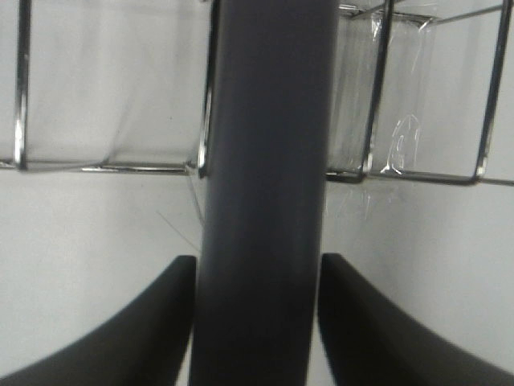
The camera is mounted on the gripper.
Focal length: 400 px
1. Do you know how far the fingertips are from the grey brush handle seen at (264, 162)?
around 4.7 centimeters
